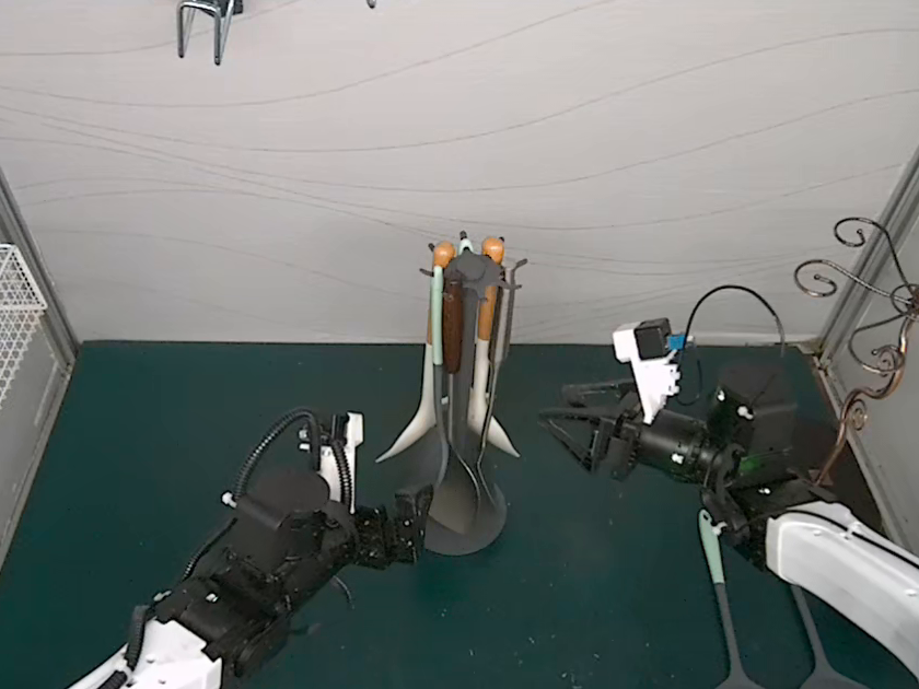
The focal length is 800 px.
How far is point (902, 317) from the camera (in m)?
0.838
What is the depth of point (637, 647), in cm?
92.7
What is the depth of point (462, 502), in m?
0.924
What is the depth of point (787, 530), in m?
0.628
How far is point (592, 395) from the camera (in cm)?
82.8
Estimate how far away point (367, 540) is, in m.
0.712
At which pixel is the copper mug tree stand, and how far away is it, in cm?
(894, 327), 86.2 cm
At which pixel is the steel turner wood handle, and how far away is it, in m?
(462, 273), 0.737 m
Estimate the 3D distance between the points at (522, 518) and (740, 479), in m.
0.384
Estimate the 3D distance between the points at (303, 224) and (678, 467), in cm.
61.6
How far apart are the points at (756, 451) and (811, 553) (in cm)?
10.6
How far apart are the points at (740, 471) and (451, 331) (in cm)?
28.6
